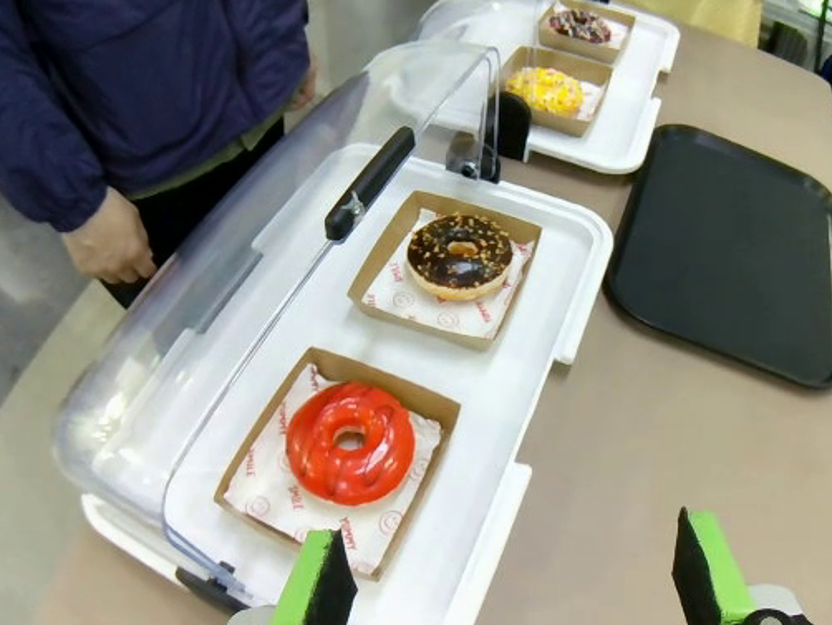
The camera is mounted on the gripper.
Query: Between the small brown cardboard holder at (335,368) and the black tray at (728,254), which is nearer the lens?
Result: The small brown cardboard holder is closest.
